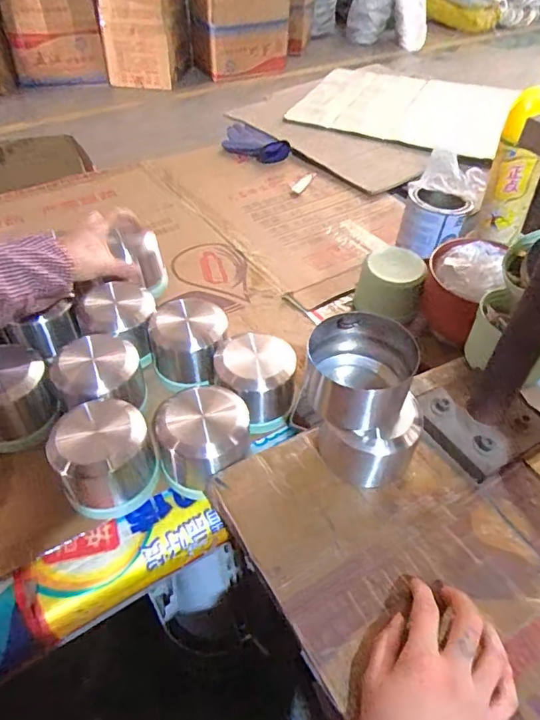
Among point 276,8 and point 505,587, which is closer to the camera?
point 505,587

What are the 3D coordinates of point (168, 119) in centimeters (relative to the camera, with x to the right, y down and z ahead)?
(-41.7, -98.7, 204.7)

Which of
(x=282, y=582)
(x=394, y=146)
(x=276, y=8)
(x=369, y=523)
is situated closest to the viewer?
(x=282, y=582)

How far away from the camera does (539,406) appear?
599mm

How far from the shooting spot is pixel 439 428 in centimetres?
56.5

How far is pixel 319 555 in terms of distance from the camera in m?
0.475

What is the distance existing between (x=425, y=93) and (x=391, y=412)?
1.101m

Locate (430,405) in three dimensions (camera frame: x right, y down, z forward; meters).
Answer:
(0.188, 0.053, 0.584)

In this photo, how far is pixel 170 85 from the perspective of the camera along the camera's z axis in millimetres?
2164

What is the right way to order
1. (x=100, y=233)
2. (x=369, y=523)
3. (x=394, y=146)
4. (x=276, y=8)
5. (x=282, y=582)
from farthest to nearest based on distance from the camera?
(x=276, y=8)
(x=394, y=146)
(x=100, y=233)
(x=369, y=523)
(x=282, y=582)

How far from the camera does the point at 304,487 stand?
20.50 inches

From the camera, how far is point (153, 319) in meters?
0.625

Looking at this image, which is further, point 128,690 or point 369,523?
point 128,690

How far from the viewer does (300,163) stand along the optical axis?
3.602 feet

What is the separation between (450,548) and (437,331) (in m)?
0.370

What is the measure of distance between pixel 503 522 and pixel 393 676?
8.36 inches

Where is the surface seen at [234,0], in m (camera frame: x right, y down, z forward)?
(-0.140, -1.412, 1.958)

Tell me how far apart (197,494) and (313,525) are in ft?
0.455

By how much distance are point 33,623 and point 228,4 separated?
2226mm

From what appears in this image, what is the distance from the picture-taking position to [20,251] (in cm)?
53.2

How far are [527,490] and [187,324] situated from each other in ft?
1.396

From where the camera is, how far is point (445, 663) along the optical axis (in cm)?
36.9
